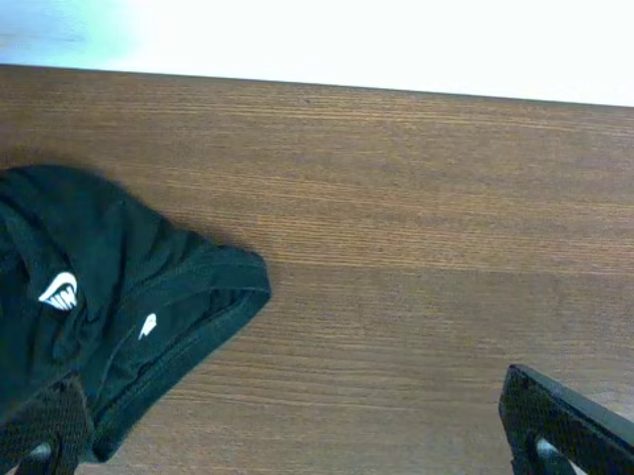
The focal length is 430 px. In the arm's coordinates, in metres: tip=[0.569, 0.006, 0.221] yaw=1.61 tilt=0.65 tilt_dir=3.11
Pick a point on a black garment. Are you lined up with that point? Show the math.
Black garment: pixel (45, 283)
Where the gripper would land if it went straight down: (277, 343)
Offset right in the image: about -0.157 m
Offset up in the image: about 0.039 m
Image right, in the arm's axes = (cos(yaw), sin(yaw)) = (cos(1.61), sin(1.61)) = (-0.039, 0.999)
Image up, in the arm's axes = (-sin(yaw), cos(yaw)) = (-0.999, -0.039)
Move = offset right * image right + offset up * image up = -0.157 * (-0.039, 0.999) + 0.039 * (-0.999, -0.039) = (-0.033, -0.158) m
New position = tip + move = (0.569, 0.006) + (-0.033, -0.158) = (0.536, -0.152) m
Length of the move = sqrt((-0.033)^2 + (-0.158)^2) = 0.161 m
Lined up (within 0.02 m)? 0.161 >= 0.02, so no
